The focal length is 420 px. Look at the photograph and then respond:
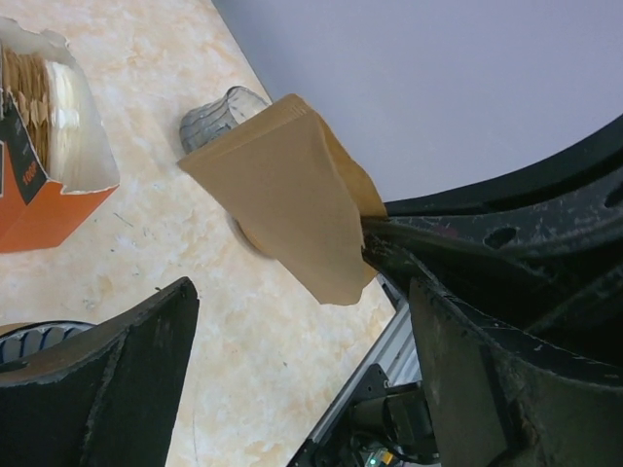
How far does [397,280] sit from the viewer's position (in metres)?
0.175

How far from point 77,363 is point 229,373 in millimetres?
422

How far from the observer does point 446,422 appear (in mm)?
111

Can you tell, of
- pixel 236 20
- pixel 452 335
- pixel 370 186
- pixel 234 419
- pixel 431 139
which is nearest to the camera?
pixel 452 335

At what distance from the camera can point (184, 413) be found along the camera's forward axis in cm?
41.7

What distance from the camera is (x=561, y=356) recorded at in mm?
82

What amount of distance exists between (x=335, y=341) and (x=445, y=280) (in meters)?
0.485

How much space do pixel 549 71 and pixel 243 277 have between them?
508 millimetres

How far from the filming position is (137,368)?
0.095 metres

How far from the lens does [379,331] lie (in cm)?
70.3

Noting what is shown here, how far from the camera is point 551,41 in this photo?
575 mm

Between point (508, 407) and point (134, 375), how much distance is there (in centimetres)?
7.8

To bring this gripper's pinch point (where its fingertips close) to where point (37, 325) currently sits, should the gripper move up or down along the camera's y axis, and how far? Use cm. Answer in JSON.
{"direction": "down", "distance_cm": 2.3}

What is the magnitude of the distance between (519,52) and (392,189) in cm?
28.7

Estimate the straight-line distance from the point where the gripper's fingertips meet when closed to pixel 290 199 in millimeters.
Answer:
33

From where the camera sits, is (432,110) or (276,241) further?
(432,110)

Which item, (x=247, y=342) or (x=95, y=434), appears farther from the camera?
(x=247, y=342)

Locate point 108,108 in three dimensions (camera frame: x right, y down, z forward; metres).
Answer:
(-0.241, -0.148, 0.491)

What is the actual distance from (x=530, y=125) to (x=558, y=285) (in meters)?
0.597

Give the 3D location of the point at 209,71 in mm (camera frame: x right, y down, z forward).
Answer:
(-159, -253, 652)

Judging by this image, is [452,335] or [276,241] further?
[276,241]

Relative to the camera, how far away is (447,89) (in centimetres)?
66.4

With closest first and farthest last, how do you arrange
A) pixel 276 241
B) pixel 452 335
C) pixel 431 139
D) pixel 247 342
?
pixel 452 335 → pixel 276 241 → pixel 247 342 → pixel 431 139

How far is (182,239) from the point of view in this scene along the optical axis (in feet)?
1.624

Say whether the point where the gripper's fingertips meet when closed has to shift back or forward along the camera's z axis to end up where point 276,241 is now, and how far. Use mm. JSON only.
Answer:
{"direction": "forward", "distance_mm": 30}

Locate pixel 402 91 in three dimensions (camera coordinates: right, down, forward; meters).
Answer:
(0.150, -0.235, 0.698)

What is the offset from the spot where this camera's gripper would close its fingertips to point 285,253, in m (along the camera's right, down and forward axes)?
(-0.008, -0.011, 0.035)
